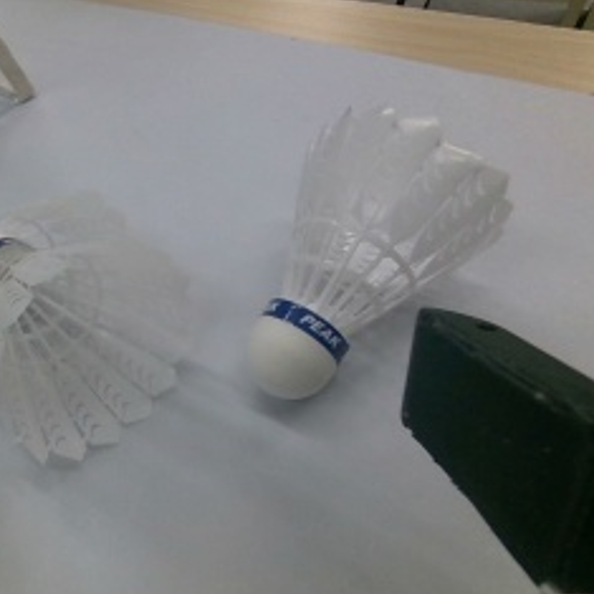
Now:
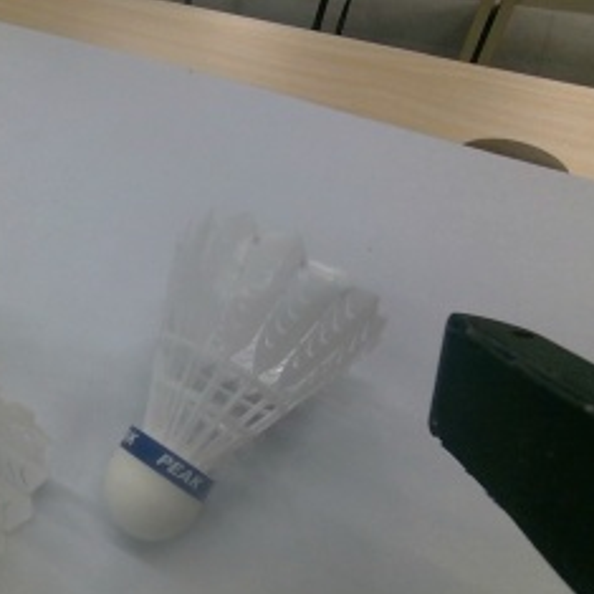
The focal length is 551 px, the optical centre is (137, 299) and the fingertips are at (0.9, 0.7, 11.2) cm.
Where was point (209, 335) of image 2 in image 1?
[347, 212]
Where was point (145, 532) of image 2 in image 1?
[285, 389]
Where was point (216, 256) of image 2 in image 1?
[354, 144]
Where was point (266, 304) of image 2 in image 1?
[403, 181]
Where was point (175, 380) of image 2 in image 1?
[314, 255]
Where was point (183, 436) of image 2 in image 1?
[322, 301]
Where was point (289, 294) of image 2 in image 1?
[425, 171]
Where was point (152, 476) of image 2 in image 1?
[296, 333]
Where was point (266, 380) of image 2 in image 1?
[401, 251]
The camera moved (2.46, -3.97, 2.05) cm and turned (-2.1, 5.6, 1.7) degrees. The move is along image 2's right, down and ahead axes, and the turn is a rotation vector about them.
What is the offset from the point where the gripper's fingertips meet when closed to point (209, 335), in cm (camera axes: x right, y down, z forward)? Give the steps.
Match in image 1: (347, 212)
Lens distortion: small
Without the rotation = (347, 212) rotated by (2.1, -5.6, -1.7) degrees = (286, 189)
Disparity in y = 189 − 335 = -146 px
Pixels from centre = 189 − 299 = -110 px
Depth = (focal length × move down − pixels from centre × move ahead) ÷ disparity = (551 × (-3.97) − (-110) × 2.05) ÷ (-146) = (-2187.47 − (-225.5)) ÷ (-146) = -1961.97 ÷ (-146) = 13.4 cm
Right of the camera = (x − centre x) × depth ÷ focal length = (209 − 137) × 13.4 ÷ 551 = 1.8 cm
Down from the camera = (y − centre y) × depth ÷ focal length = (335 − 299) × 13.4 ÷ 551 = 0.9 cm
From the fingertips = (right, down, depth) − fingertips = (1.8, 0.9, 13.4) − (0.9, 0.7, 11.2) = (0.9, 0.2, 2.2) cm
Would the fingertips close on that exact spot? no
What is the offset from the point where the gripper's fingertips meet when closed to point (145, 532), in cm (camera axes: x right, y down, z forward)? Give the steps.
Match in image 1: (285, 389)
Lens distortion: small
Without the rotation = (285, 389) rotated by (2.1, -5.6, -1.7) degrees = (230, 363)
Disparity in y = 363 − 532 = -169 px
Pixels from centre = 363 − 299 = 64 px
Depth = (focal length × move down − pixels from centre × move ahead) ÷ disparity = (551 × (-3.97) − 64 × 2.05) ÷ (-169) = (-2187.47 − 131.2) ÷ (-169) = -2318.67 ÷ (-169) = 13.7 cm
Right of the camera = (x − centre x) × depth ÷ focal length = (145 − 137) × 13.7 ÷ 551 = 0.2 cm
Down from the camera = (y − centre y) × depth ÷ focal length = (532 − 299) × 13.7 ÷ 551 = 5.8 cm
From the fingertips = (right, down, depth) − fingertips = (0.2, 5.8, 13.7) − (0.9, 0.7, 11.2) = (-0.7, 5.1, 2.5) cm
Would the fingertips close on that exact spot? no
